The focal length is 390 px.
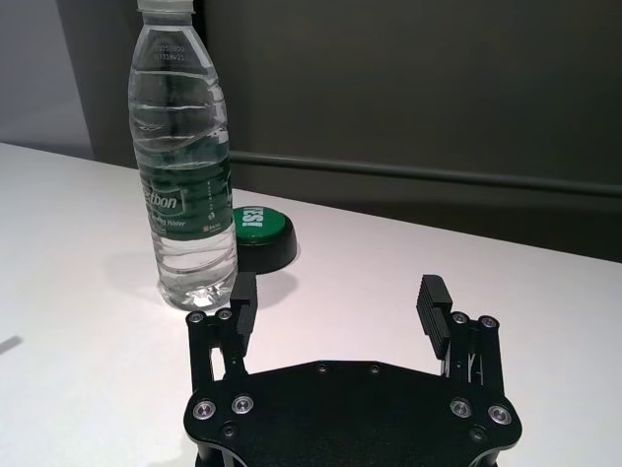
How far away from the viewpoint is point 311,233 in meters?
0.431

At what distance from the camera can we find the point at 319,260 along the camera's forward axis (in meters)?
0.382

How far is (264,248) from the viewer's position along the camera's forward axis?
35.3 centimetres

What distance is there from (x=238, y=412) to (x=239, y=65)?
886 mm

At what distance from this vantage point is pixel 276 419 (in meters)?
0.098

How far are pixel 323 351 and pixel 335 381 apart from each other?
174 mm

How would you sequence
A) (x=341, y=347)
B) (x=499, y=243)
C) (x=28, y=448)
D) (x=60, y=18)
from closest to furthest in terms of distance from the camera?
1. (x=28, y=448)
2. (x=341, y=347)
3. (x=499, y=243)
4. (x=60, y=18)

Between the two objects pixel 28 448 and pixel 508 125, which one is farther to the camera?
pixel 508 125

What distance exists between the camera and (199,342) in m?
0.134

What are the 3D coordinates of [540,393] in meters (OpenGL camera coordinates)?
(0.149, -0.104, -0.248)

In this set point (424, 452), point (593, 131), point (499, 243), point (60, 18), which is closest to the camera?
point (424, 452)

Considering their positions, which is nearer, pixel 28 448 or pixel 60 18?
pixel 28 448

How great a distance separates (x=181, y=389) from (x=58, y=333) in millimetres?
115

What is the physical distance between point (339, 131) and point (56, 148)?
55.8 centimetres

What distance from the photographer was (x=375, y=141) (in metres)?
0.894

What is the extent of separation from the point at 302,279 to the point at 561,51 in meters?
0.738

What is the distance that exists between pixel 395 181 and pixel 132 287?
722 millimetres

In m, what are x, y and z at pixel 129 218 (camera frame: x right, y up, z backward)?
(-0.209, 0.017, -0.447)

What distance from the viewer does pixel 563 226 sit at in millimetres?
911

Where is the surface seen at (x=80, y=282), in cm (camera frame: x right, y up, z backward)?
(-20.3, -4.3, -34.0)

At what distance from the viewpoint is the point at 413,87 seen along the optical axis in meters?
0.821

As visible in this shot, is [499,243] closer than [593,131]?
Yes

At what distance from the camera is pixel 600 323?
1.014 ft
